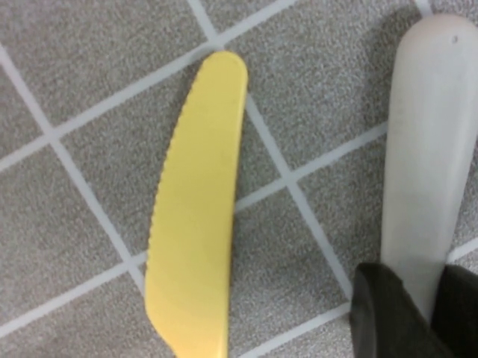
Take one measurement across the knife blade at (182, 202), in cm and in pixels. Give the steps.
Physical size ~ 2.1 cm
Endpoints: (155, 201), (233, 206)
Size in the image = sqrt((233 - 155)**2 + (206 - 201)**2) = 78 px
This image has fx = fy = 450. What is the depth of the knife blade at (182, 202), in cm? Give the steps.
Distance = focal length * physical size / size in the image = 450 * 2.1 / 78 = 12.1 cm
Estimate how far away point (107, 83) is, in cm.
12.3
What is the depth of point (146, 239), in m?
0.127
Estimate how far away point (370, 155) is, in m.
0.121
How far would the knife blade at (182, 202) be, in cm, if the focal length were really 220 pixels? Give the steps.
Distance = focal length * physical size / size in the image = 220 * 2.1 / 78 = 5.9 cm
